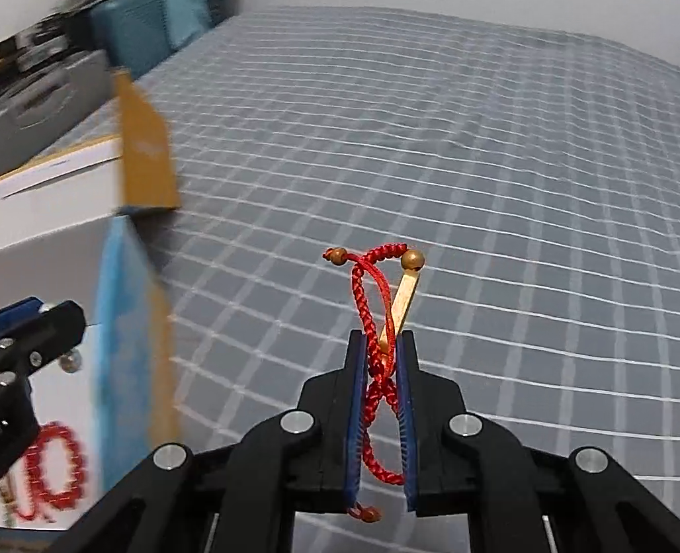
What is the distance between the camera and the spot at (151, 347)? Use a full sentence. From the viewpoint of this photo, the spot at (151, 347) is 29 centimetres away.
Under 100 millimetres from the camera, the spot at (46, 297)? No
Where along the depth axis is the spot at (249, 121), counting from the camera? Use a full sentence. Along the camera's viewing axis, the spot at (249, 121) is 66 centimetres out.
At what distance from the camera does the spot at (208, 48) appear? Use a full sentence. The estimated depth of the spot at (208, 48) from the camera is 93 centimetres.
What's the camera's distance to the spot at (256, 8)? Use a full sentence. The camera is separated from the spot at (256, 8) by 110 centimetres.
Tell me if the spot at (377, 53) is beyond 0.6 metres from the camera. Yes
